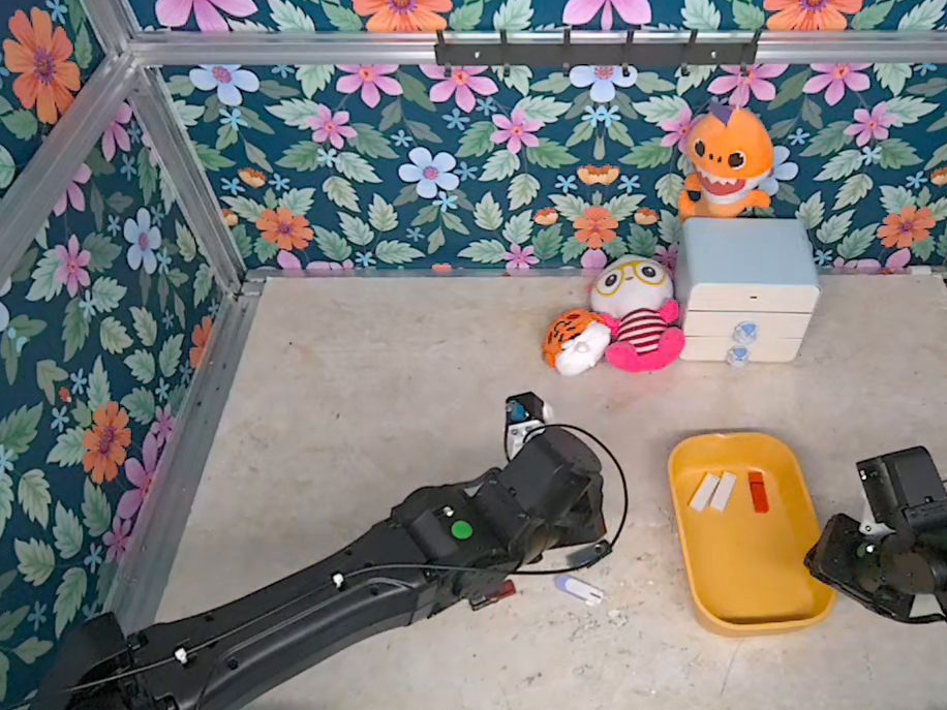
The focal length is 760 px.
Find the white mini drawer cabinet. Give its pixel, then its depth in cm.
(750, 284), 100.6 cm
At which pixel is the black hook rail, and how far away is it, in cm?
(567, 54), 93.8 cm
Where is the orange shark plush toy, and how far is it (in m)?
(729, 159), 0.983 m
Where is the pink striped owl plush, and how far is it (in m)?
(633, 296), 1.111 m
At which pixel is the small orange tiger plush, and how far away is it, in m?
(574, 341), 1.057 m
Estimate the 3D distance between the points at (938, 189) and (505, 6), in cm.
70.3
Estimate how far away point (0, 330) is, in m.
0.78
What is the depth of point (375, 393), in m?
1.09
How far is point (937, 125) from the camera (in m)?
1.06
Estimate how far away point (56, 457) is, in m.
0.86
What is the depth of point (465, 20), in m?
0.94
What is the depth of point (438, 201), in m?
1.16
